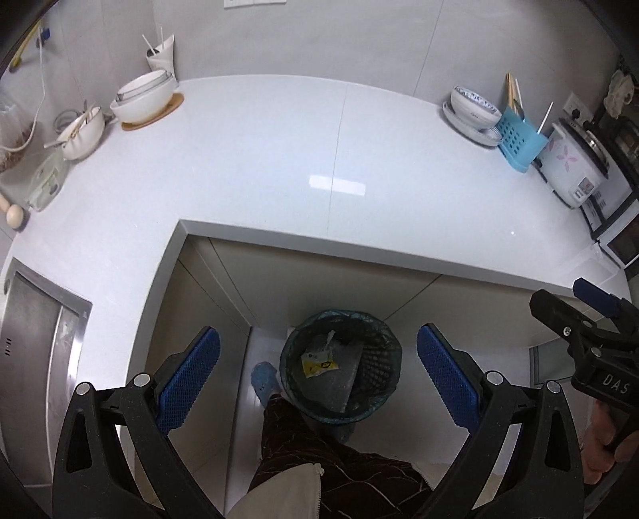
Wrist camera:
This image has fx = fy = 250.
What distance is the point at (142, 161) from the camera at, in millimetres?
372 mm.
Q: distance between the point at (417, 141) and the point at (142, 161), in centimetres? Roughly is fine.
57 cm.
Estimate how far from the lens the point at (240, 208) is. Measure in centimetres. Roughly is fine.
34 cm.
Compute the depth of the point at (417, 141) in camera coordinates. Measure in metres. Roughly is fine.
0.45 m.
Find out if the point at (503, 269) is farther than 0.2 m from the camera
Yes.
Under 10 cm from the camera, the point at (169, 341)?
No.
